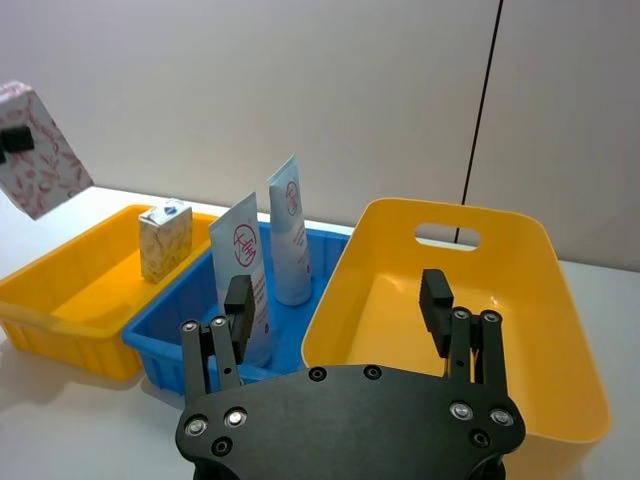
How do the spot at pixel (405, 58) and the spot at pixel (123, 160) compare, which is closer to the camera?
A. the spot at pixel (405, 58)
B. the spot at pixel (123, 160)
A
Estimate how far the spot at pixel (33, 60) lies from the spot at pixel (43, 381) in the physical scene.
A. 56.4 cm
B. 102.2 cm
A
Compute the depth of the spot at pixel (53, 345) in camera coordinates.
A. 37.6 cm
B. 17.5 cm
A
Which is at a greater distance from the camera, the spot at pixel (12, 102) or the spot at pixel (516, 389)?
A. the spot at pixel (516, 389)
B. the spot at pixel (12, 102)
A
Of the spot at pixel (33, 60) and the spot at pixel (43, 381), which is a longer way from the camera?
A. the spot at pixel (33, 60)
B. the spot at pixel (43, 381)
A
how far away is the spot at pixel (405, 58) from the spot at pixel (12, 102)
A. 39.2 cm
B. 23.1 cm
A
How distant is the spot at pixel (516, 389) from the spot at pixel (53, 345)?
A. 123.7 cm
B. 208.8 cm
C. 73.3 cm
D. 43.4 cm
D
